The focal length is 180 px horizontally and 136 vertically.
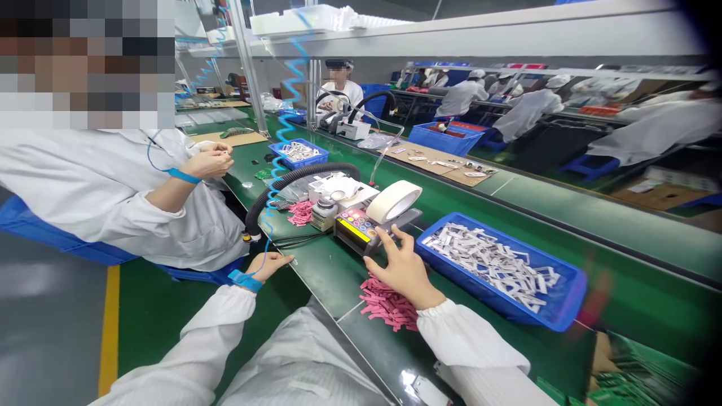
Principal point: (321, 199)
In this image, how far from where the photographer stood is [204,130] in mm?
1195

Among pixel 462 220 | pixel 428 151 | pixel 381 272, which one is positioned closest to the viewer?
pixel 381 272

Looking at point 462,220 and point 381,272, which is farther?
point 462,220

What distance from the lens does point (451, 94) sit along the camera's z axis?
9.577 feet

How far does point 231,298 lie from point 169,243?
495mm

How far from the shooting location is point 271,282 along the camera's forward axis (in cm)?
102.0

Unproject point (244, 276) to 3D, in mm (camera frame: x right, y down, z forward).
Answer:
(-139, 183, 317)

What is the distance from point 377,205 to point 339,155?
3.574ft

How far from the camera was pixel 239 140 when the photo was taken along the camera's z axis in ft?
3.411

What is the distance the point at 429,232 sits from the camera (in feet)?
1.354

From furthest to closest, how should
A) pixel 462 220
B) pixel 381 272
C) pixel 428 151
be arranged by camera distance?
pixel 428 151 → pixel 462 220 → pixel 381 272

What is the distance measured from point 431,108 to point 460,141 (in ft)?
13.548

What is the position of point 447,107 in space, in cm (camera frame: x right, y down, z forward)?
(214.4, -210.8, 298.8)

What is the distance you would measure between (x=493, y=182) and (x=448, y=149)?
1.340 m

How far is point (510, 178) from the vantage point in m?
0.800

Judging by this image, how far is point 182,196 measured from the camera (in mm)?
436

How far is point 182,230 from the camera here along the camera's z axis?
1.948ft

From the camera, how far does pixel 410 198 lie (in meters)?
0.332

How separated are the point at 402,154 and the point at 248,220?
0.849 metres

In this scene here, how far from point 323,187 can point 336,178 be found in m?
0.054

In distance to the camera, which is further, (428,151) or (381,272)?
(428,151)

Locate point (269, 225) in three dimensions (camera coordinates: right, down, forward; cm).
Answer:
(-14.9, 9.4, 50.0)
